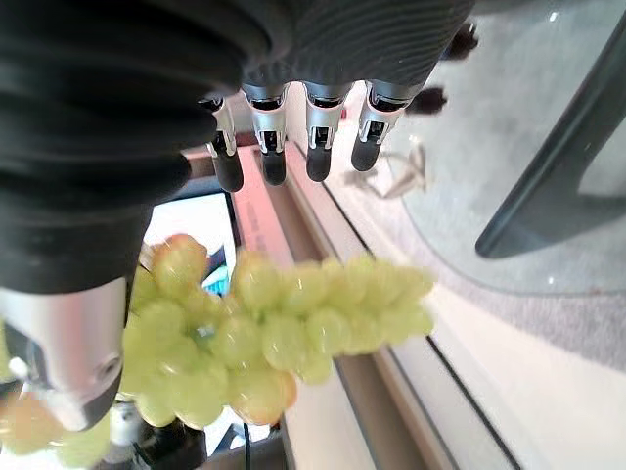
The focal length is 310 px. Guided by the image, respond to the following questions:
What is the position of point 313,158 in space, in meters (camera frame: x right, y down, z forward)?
(0.010, -0.054, 0.177)

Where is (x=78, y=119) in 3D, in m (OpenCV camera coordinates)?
(-0.028, -0.017, 0.041)

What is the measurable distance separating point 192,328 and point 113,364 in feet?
0.153

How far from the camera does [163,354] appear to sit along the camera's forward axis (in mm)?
110

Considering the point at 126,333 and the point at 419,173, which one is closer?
the point at 126,333

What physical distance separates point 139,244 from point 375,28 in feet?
0.215

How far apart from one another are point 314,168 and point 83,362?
5.89 inches

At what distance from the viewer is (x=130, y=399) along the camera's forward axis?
0.439ft

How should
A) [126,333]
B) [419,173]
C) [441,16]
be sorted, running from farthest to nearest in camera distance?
[419,173]
[126,333]
[441,16]

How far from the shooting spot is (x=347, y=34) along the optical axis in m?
0.066

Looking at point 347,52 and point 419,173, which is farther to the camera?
point 419,173

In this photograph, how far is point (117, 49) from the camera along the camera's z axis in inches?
1.56

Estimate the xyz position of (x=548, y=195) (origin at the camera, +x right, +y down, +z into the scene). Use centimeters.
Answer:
(38.7, -8.7, 47.4)

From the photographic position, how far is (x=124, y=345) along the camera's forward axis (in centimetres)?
10.7

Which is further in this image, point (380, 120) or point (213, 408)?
point (380, 120)

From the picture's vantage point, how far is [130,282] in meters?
0.065

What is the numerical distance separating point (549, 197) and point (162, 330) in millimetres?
579

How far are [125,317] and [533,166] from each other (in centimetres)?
58.4

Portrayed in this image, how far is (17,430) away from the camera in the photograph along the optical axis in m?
0.168

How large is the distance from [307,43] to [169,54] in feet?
0.115

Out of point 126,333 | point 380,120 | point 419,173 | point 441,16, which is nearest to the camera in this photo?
point 441,16

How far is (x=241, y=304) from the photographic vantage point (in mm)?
117

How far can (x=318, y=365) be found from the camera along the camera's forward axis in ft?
0.401
